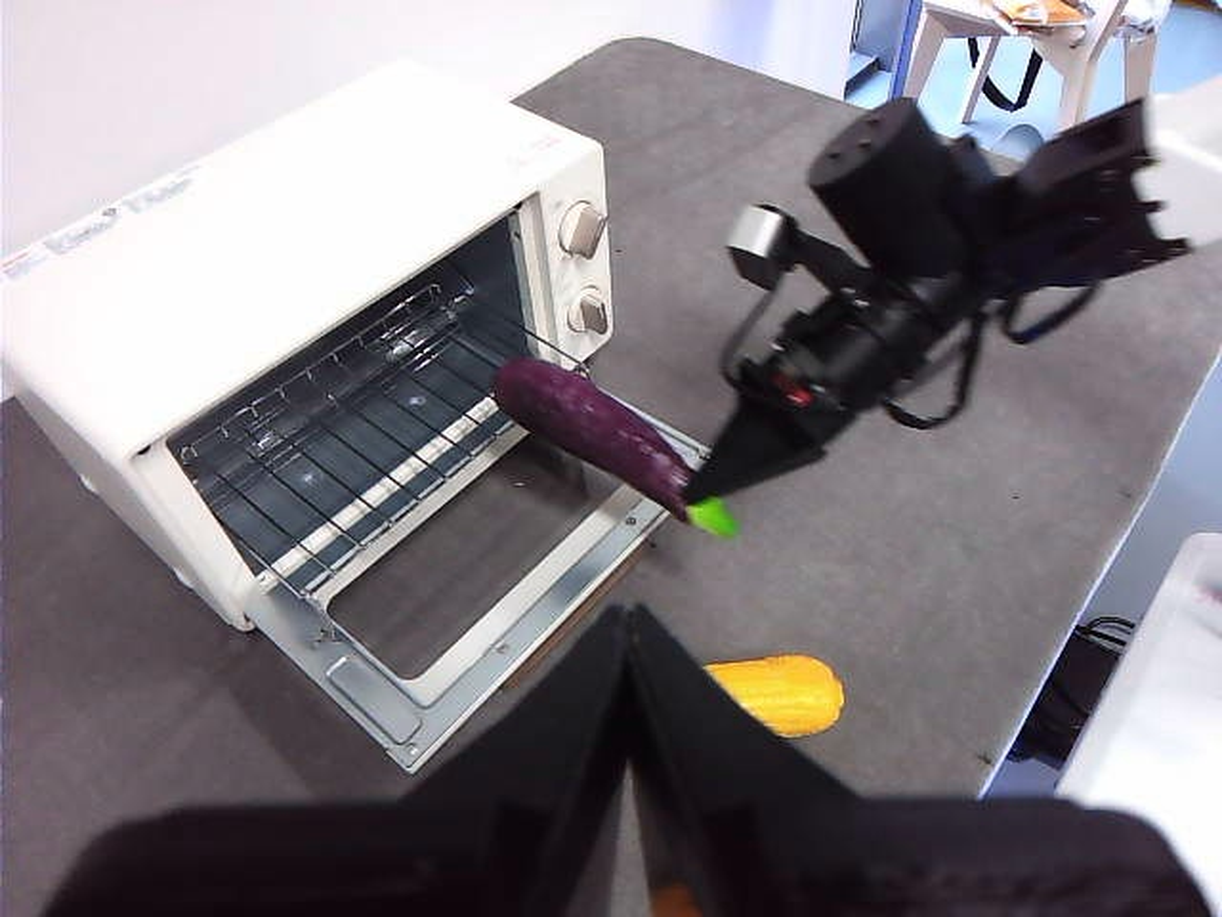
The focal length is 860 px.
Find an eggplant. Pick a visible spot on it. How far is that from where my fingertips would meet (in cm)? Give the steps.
Where the fingertips would meet: pixel (632, 667), depth ≈ 12.3 cm
Eggplant: pixel (548, 400), depth ≈ 53.6 cm
Ahead = object depth − fingertip depth = 53.6 − 12.3 = 41.3 cm
Right of the fingertips ≈ -4.8 cm
Down from the fingertips ≈ -6.6 cm
Straight-line distance = √(ahead² + right² + down²) = √(41.3² + (-4.8)² + (-6.6)²) = 42.1 cm
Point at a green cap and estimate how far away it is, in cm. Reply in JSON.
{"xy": [707, 514], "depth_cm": 51.7}
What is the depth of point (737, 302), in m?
0.78
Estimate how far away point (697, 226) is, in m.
0.86
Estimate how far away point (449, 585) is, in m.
0.60
